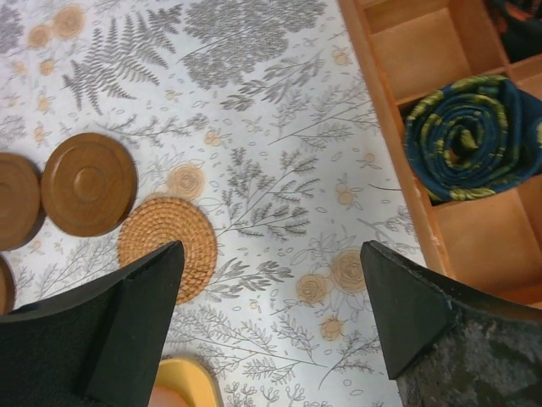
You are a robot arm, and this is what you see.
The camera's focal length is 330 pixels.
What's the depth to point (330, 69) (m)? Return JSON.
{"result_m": 0.312}

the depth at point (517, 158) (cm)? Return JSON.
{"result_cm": 22.7}

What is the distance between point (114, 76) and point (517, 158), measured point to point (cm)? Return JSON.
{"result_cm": 38.0}

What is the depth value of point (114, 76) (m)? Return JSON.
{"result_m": 0.356}

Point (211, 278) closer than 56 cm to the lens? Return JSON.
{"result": true}

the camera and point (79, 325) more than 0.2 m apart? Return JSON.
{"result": false}

